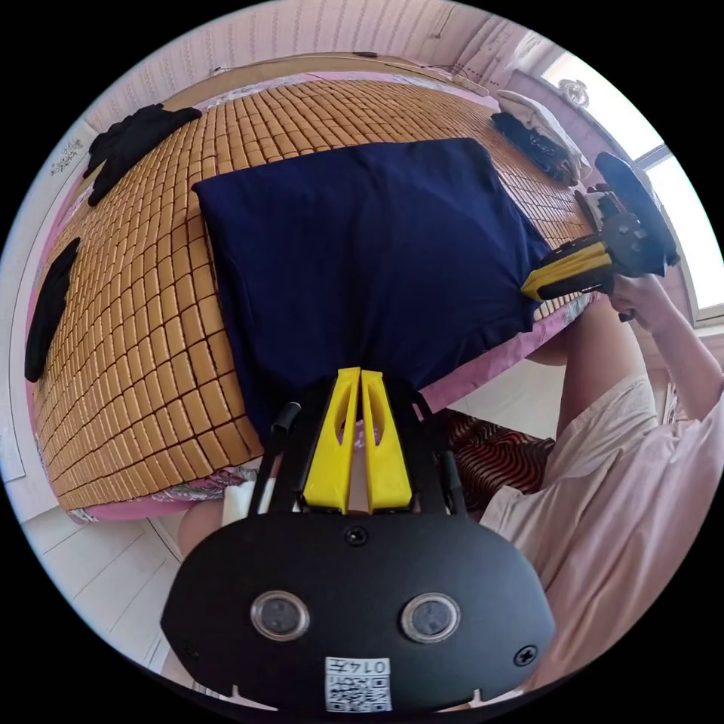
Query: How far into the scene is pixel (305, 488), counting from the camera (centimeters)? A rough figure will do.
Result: 6
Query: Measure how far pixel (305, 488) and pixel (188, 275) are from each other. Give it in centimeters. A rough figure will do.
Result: 30
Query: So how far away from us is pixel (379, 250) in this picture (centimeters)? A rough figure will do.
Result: 24
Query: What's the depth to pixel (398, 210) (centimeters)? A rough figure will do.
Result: 24
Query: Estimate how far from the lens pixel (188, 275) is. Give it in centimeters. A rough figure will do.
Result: 20
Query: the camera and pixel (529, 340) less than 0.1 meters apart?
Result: no
